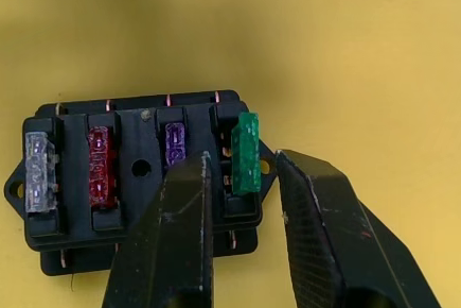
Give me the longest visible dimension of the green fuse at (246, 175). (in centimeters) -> roughly 2.1 centimeters
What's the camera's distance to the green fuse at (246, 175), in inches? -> roughly 4.0 inches
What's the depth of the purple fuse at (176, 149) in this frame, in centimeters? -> roughly 10.7 centimeters
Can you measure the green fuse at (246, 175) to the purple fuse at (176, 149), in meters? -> roughly 0.019 meters
